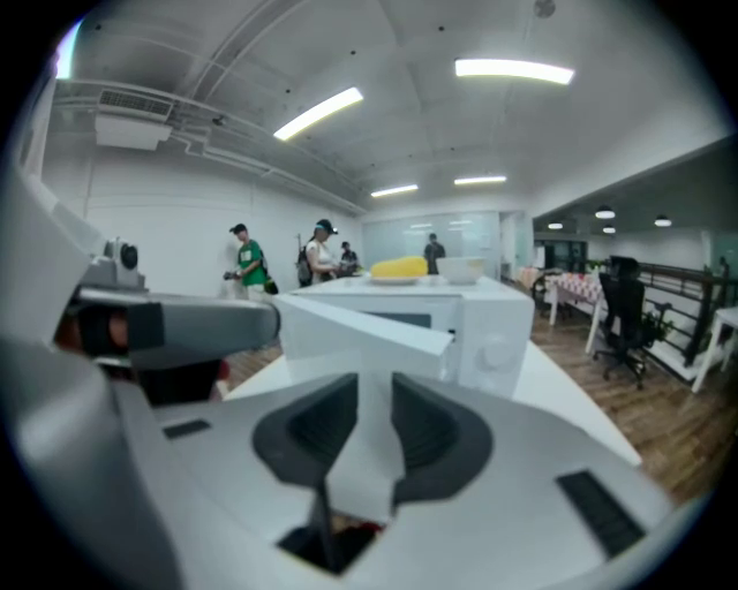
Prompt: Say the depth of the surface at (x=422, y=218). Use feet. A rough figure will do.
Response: 16 feet

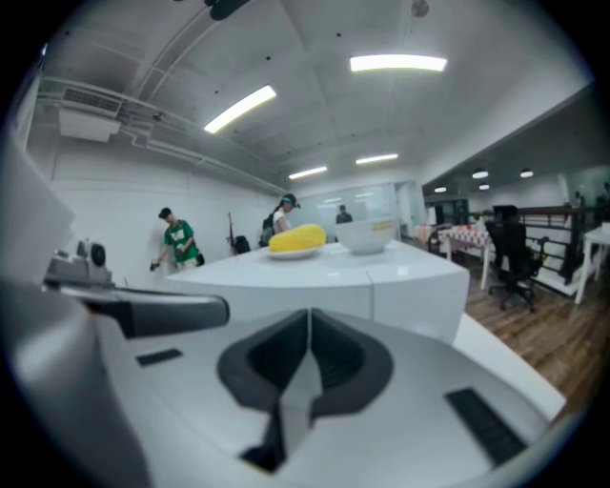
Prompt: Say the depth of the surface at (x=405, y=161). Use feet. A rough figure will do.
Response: 14 feet

